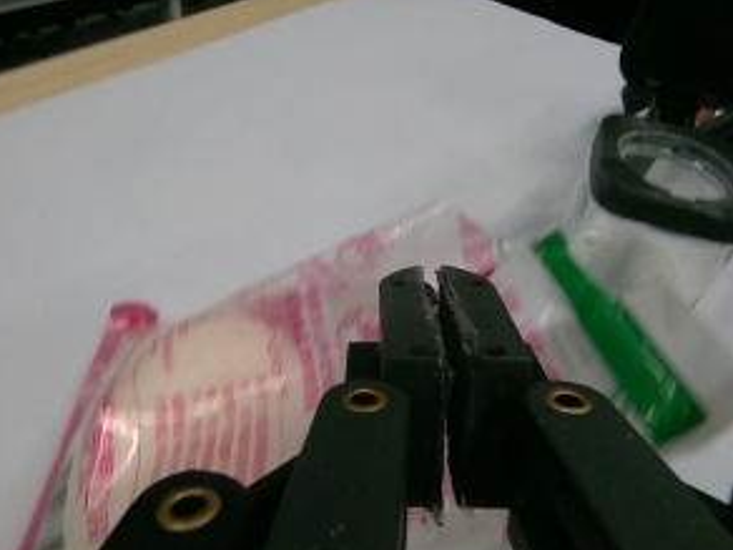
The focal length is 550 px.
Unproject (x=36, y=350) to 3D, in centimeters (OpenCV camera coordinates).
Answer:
(-15.0, 3.4, 25.1)

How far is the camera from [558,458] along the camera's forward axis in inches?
2.39

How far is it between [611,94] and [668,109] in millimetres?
217

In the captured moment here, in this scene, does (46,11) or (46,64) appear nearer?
(46,64)

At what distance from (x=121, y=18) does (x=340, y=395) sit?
2.46 m

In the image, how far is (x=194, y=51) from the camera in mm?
469

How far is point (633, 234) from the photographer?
24.4 centimetres

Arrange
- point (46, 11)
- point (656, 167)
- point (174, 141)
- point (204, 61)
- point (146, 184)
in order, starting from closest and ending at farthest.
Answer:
point (656, 167), point (146, 184), point (174, 141), point (204, 61), point (46, 11)

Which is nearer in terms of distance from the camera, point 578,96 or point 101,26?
point 578,96

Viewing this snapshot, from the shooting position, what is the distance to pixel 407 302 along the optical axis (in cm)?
9.9

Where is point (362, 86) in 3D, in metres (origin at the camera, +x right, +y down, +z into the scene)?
(-0.003, -0.155, 0.449)

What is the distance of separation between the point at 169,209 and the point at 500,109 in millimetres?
273

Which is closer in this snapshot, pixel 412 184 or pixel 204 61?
pixel 412 184

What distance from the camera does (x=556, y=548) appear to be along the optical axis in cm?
6.4

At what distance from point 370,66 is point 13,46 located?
76.11 inches

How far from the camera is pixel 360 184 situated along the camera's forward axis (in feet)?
1.18

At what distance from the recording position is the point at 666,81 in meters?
0.28

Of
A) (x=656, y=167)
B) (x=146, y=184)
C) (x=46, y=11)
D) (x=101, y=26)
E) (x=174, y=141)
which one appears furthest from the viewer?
(x=101, y=26)

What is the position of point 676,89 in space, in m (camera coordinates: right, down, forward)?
(0.162, -0.097, 0.279)

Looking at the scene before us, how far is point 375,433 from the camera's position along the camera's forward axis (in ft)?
0.21

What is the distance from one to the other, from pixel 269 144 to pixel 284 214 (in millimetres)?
76

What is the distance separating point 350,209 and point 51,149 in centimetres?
19.7

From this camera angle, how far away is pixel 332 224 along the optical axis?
1.080 ft
